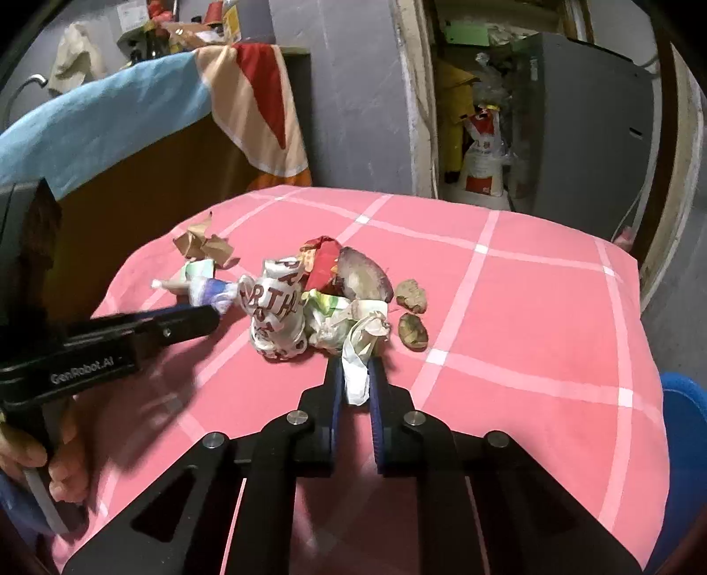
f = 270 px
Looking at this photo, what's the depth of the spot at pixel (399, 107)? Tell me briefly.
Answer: Around 47.2 cm.
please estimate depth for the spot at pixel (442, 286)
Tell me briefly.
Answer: About 16.8 cm.
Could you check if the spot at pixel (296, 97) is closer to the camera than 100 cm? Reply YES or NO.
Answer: YES
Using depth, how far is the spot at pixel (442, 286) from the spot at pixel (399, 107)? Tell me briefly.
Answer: About 50.0 cm, straight-line.
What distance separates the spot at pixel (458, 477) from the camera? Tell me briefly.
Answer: 5.1 cm from the camera.
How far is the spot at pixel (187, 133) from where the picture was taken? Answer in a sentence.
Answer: It's about 27.1 cm away.
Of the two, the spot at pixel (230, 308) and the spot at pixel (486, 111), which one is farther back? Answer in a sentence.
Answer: The spot at pixel (486, 111), it's more distant.
